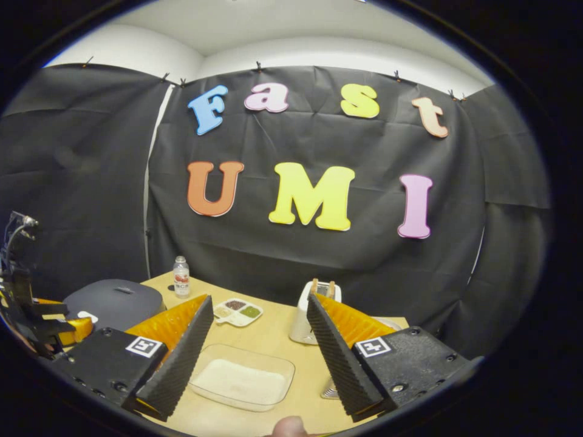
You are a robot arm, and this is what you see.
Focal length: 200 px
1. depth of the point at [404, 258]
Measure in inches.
29 inches
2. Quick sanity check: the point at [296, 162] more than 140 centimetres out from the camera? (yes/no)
No
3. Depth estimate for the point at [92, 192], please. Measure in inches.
25 inches
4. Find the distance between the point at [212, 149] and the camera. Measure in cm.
90 centimetres
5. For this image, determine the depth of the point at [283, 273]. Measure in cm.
85 centimetres
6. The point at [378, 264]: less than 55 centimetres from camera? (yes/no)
No
